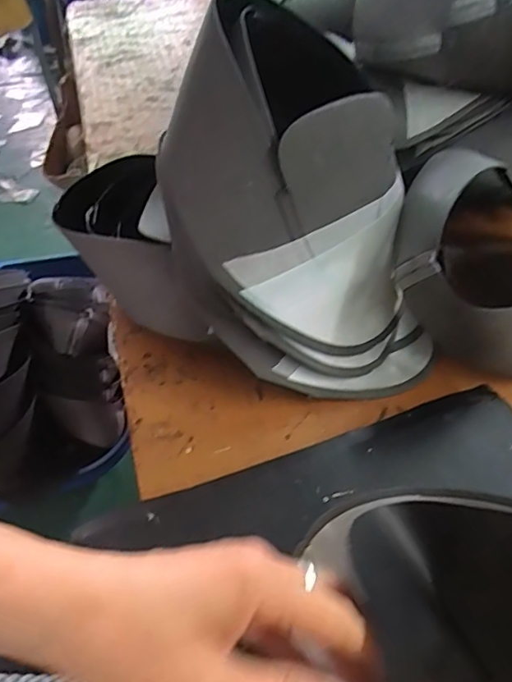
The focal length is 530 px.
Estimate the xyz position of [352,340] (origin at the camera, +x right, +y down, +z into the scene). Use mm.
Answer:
(73, -1, 403)

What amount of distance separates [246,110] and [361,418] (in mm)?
227

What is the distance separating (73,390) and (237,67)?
2.402 feet

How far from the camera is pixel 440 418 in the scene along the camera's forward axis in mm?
383

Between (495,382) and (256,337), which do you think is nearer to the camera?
(256,337)

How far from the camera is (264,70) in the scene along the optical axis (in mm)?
336

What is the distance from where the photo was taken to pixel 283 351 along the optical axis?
0.38 metres

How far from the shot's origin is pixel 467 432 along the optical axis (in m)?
0.38

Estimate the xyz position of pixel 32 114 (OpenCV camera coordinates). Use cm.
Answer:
(-83.6, -84.8, 202.0)

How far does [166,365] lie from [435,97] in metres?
0.36

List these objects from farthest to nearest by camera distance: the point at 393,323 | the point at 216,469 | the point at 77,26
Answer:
the point at 77,26, the point at 393,323, the point at 216,469

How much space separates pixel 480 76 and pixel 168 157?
32.6cm

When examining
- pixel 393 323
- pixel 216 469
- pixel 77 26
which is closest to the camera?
pixel 216 469

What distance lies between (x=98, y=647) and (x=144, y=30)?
917 millimetres

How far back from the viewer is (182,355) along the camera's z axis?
43.8 cm

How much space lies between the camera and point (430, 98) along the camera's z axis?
0.51 metres

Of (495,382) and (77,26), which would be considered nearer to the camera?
(495,382)

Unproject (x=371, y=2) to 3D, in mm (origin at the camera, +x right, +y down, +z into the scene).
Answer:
(93, -275, 435)

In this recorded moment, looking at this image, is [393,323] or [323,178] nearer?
[323,178]

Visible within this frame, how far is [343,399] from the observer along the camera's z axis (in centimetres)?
41.0

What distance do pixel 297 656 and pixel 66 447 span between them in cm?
78.2

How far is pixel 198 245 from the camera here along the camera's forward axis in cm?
35.7

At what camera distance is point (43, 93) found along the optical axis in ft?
6.87
